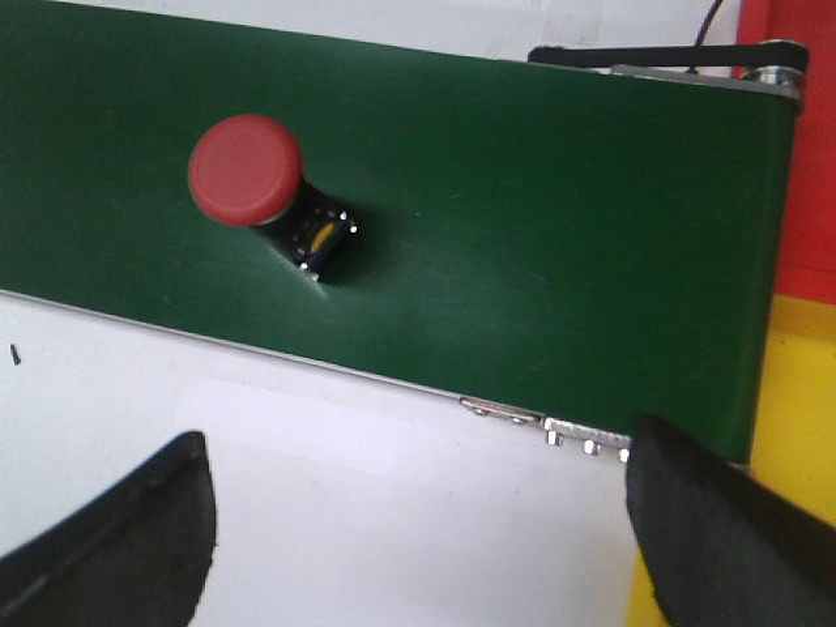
Can I get the width of the red button in cm?
3.8 cm.
